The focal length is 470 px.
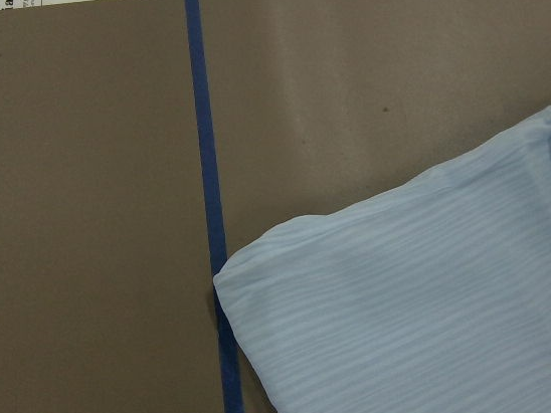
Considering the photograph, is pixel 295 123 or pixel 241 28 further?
pixel 241 28

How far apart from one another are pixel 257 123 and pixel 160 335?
0.14 m

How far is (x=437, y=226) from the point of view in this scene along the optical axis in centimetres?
28.4

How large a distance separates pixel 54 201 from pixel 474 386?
0.27 m

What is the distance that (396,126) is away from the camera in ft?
1.01

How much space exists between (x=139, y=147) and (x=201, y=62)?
0.07 meters

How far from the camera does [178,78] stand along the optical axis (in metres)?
0.32

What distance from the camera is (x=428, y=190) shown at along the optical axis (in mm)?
290

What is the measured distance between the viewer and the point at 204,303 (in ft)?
0.89

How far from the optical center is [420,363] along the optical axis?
10.15 inches

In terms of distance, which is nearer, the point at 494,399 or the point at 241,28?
the point at 494,399

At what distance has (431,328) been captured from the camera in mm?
264

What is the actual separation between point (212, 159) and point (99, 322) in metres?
0.12

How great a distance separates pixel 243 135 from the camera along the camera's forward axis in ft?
1.01

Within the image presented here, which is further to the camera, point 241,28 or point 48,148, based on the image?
point 241,28

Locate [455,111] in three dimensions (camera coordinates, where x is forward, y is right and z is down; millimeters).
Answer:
(312, 122, -65)

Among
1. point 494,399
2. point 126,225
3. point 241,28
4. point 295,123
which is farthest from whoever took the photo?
point 241,28

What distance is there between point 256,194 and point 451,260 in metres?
0.12

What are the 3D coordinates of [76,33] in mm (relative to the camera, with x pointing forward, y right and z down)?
(333, -139, -121)

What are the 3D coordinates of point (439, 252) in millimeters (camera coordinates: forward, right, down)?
(279, 99, 28)

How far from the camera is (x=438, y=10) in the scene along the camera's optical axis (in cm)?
33.8

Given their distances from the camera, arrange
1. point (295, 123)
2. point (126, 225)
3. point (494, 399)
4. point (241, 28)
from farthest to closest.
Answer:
point (241, 28)
point (295, 123)
point (126, 225)
point (494, 399)

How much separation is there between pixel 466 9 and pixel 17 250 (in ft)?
1.13
